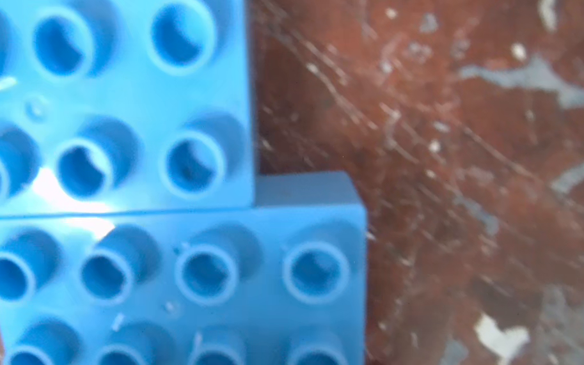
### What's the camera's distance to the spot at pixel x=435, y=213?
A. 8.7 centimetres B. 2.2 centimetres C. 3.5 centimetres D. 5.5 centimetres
A.

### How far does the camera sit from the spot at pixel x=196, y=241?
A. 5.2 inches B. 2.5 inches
B.

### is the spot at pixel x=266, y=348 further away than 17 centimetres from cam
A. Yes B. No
B.

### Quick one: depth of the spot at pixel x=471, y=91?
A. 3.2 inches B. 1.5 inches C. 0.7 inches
A.

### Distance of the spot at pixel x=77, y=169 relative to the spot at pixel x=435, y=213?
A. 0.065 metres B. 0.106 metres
A.

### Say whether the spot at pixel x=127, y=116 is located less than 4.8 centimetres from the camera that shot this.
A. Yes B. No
B.

